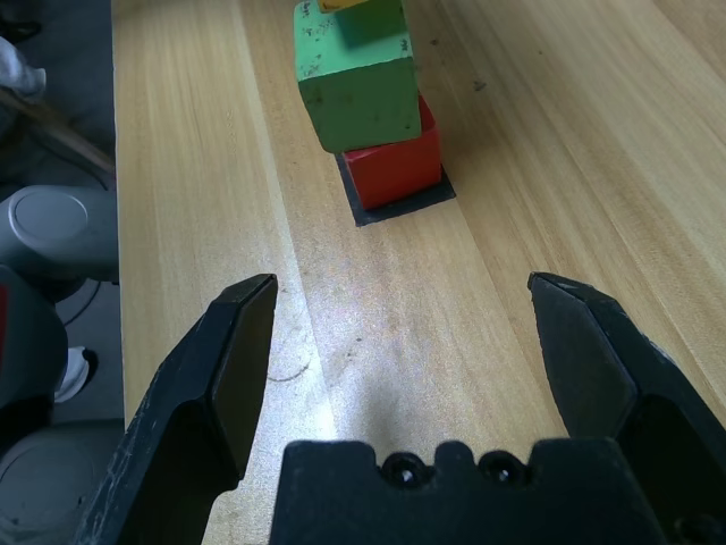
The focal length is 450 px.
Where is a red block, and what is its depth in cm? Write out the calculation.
Pixel: (389, 173)
Endpoints: (351, 174), (438, 135)
Apparent size = √((438 - 351)² + (174 - 135)²) = 95 px
Physical size ≈ 3.9 cm
Distance = focal length × physical size / apparent size = 450 × 3.9 / 95 = 18.5 cm
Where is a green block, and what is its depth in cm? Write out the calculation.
Pixel: (354, 53)
Endpoints: (297, 80), (413, 65)
Apparent size = √((413 - 297)² + (80 - 65)²) = 117 px
Physical size ≈ 3.8 cm
Distance = focal length × physical size / apparent size = 450 × 3.8 / 117 = 14.6 cm
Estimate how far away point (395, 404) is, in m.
0.176
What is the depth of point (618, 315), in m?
0.093
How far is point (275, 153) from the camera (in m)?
0.238
